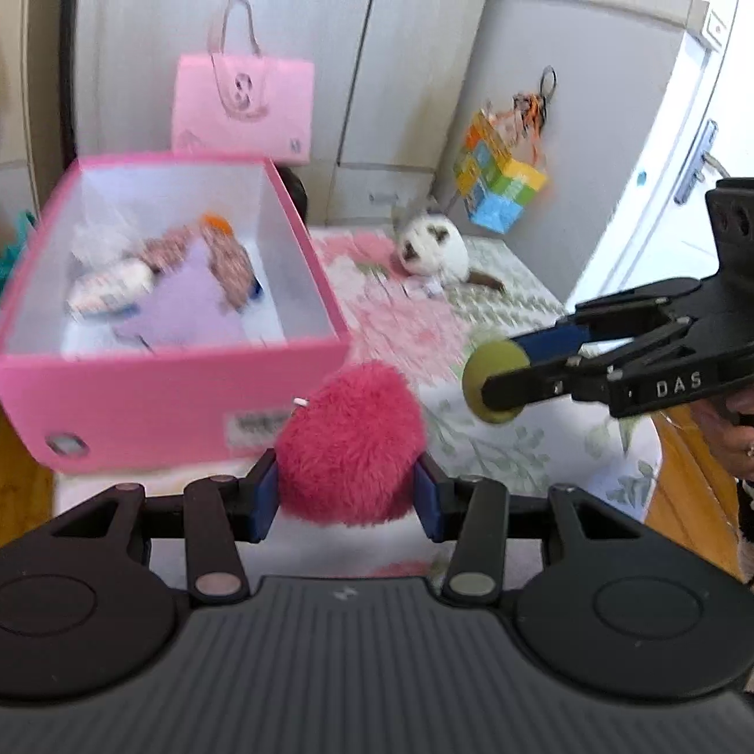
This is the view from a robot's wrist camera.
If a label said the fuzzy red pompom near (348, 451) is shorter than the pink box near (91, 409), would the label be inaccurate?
No.
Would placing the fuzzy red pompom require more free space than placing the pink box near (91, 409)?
No.
